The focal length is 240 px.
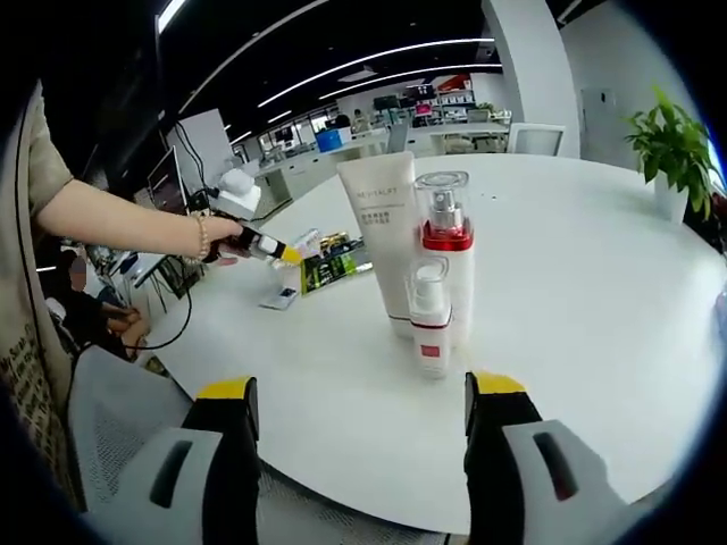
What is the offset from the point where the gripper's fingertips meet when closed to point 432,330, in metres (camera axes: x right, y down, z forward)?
(0.039, -0.014, 0.032)

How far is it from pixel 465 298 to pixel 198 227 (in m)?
0.326

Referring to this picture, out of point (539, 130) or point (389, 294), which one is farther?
point (539, 130)

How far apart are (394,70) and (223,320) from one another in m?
5.963

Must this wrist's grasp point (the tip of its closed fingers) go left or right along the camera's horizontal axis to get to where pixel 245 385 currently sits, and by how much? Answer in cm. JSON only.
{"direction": "left", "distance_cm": 6.4}

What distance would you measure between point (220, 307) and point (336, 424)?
34.7 cm

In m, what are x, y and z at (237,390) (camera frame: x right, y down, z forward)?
(-0.055, 0.052, 0.087)

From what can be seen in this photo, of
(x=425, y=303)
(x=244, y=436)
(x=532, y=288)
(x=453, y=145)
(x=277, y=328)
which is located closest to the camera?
(x=244, y=436)

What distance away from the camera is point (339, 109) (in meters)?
4.656

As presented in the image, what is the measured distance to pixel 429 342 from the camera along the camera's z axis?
0.168m

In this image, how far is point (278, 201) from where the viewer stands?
3657 millimetres

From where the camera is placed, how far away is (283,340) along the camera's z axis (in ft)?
0.988

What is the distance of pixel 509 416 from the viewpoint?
6.2cm

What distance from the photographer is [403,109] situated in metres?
4.045

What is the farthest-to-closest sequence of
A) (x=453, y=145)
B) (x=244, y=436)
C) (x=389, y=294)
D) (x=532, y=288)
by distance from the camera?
1. (x=453, y=145)
2. (x=532, y=288)
3. (x=389, y=294)
4. (x=244, y=436)

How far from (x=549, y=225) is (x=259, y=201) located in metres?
3.758

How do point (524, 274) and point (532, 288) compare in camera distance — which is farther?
point (524, 274)

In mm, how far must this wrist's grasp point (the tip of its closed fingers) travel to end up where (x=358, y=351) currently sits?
133

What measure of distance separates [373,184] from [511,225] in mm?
334

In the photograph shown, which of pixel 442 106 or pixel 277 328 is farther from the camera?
pixel 442 106

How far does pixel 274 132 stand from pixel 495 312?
19.539 feet

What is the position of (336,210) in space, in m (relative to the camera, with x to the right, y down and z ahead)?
(-0.069, -0.175, 0.660)

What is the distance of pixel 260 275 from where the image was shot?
1.551 ft

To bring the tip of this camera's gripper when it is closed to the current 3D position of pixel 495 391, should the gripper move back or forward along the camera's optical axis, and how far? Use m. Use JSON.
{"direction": "back", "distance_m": 0.050}

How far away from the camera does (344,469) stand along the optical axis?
0.493 feet

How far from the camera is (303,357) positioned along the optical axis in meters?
0.268

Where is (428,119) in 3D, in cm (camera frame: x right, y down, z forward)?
(134.4, -304.0, 392.7)
